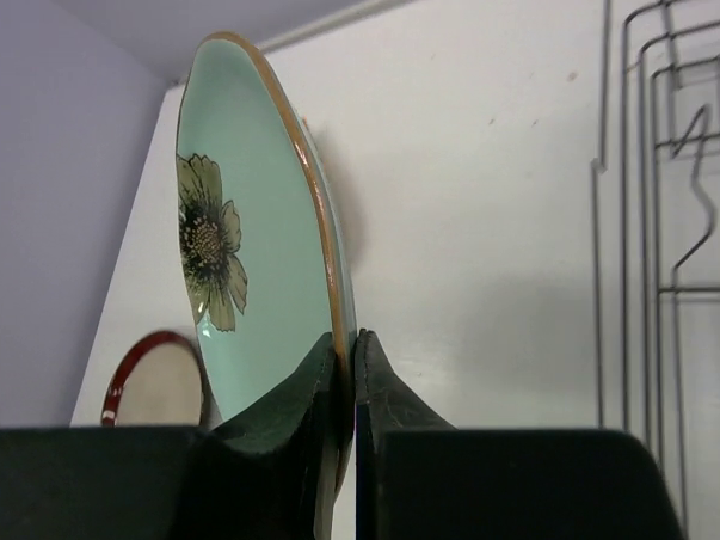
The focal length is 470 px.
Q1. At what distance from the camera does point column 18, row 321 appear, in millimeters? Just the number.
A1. 670

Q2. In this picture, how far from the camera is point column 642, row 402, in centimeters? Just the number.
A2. 30.8

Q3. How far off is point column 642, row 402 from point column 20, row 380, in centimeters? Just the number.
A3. 76.8

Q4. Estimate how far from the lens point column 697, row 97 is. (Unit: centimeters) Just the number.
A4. 34.6

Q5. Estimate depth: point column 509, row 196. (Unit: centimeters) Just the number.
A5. 40.8

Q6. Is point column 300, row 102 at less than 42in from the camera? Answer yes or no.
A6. yes

